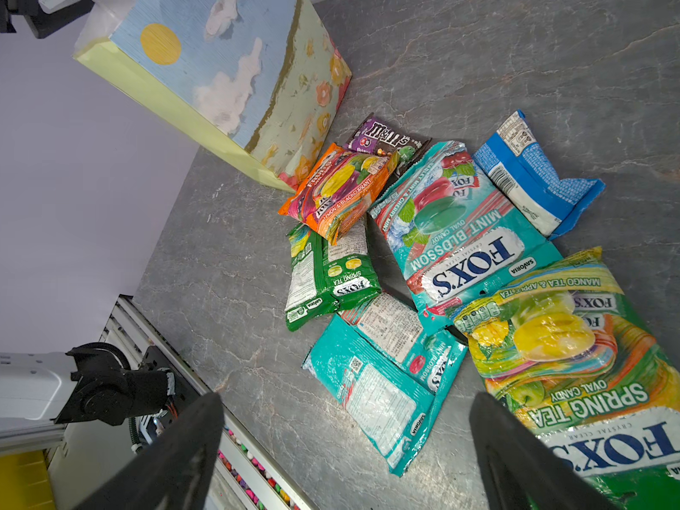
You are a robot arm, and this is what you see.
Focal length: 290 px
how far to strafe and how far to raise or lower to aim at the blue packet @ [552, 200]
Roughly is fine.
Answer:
0.18 m to the right / 0.01 m up
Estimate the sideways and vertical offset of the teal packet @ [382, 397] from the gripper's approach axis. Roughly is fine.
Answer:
0.04 m to the right / 0.16 m down
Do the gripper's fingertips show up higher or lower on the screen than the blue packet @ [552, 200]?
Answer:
lower
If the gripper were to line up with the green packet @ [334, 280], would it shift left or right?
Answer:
left
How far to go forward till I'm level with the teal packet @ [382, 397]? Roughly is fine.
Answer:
0.12 m
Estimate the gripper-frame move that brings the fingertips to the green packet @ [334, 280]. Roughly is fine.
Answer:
0.01 m to the left / 0.09 m down / 0.21 m forward
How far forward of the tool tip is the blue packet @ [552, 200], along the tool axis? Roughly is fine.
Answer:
0.18 m
